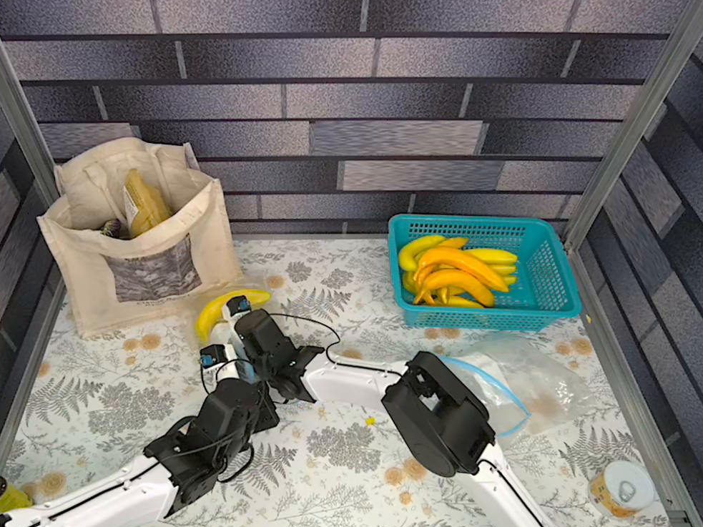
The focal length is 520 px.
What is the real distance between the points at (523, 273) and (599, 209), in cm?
22.9
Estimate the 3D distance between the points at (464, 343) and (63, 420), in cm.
78.6
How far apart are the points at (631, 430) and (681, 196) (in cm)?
42.8
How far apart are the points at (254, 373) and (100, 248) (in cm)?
32.7
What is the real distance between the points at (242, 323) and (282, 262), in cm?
37.3
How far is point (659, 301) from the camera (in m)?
0.98
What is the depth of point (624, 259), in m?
1.08
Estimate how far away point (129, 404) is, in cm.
96.7
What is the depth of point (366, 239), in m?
1.25
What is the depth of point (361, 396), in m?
0.69
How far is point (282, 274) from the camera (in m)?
1.17
